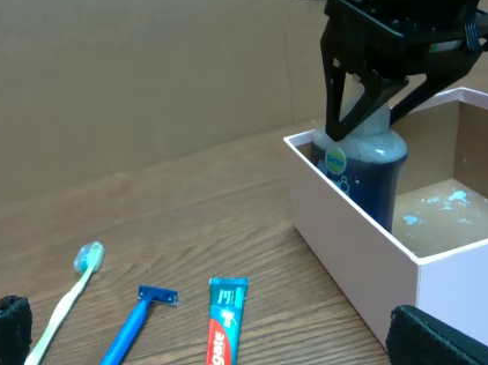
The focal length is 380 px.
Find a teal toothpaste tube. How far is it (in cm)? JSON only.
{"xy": [228, 289], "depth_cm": 33.2}
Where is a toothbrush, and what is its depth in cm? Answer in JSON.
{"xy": [87, 261], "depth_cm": 40.9}
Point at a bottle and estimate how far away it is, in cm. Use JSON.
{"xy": [360, 162], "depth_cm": 27.8}
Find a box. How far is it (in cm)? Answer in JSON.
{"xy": [473, 260], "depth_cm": 19.1}
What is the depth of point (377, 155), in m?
0.274
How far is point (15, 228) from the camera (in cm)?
53.5
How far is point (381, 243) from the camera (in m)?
0.220
